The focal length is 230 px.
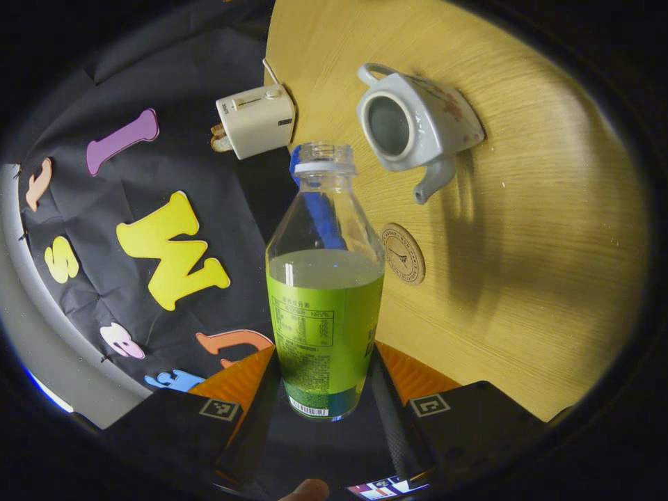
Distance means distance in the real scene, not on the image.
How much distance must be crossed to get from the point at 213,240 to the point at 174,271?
0.583 feet

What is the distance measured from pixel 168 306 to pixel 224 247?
1.042ft

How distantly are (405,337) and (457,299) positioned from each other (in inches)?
8.97

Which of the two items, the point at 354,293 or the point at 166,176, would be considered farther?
the point at 166,176

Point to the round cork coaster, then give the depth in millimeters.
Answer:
(403, 243), 273 millimeters

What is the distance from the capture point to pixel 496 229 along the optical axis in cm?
13.8

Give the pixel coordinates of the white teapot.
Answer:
[412, 121]

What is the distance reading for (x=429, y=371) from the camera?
0.094 meters

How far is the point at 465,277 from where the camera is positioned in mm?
194

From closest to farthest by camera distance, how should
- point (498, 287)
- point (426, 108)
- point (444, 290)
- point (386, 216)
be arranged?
point (426, 108)
point (498, 287)
point (444, 290)
point (386, 216)

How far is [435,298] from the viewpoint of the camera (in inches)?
10.18

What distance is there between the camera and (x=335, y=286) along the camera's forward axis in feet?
0.287

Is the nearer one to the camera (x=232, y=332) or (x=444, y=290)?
(x=444, y=290)

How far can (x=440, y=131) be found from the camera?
0.076 m

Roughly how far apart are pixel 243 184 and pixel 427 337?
598 mm

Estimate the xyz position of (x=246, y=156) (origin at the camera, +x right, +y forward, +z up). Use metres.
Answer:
(-0.205, 0.459, 0.258)

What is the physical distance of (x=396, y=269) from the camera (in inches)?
12.76

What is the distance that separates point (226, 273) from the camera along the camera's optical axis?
1.953 ft

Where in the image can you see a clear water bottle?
[325,298]

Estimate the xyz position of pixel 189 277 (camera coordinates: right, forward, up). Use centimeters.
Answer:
(-43.4, 56.5, -9.0)
